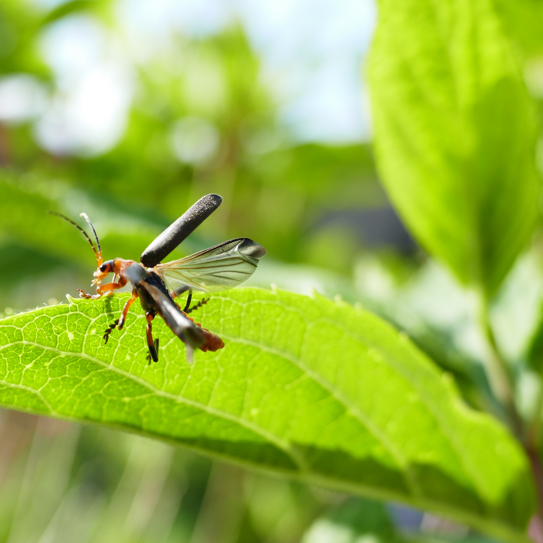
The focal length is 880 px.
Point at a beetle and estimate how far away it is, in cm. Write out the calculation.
Pixel: (174, 277)
Edges: (82, 297), (266, 253)
Span in the image = sqrt((266 - 82)^2 + (297 - 253)^2) = 189 px
Actual span ≈ 1.9 cm
Distance from the camera = focal length * actual span / span in the image = 880 * 1.9 / 189 = 8.8 cm
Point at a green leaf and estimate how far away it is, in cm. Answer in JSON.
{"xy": [253, 399], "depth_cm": 8.1}
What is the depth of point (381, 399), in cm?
8.4
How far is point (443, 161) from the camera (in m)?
0.091
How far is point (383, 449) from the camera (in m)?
0.086
